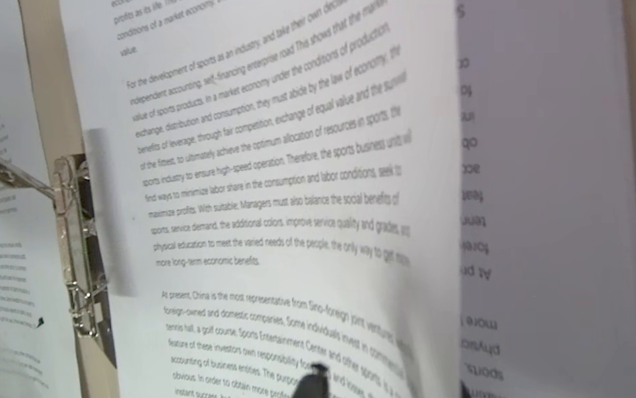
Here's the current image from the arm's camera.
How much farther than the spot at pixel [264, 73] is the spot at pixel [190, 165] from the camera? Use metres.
0.033
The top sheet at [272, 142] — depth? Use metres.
0.155
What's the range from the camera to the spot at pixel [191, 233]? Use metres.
0.190
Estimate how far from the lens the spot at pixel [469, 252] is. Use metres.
0.118
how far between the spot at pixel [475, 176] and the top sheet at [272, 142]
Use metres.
0.071
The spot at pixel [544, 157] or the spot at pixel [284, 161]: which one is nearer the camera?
spot at pixel [544, 157]
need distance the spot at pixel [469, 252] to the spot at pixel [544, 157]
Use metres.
0.031
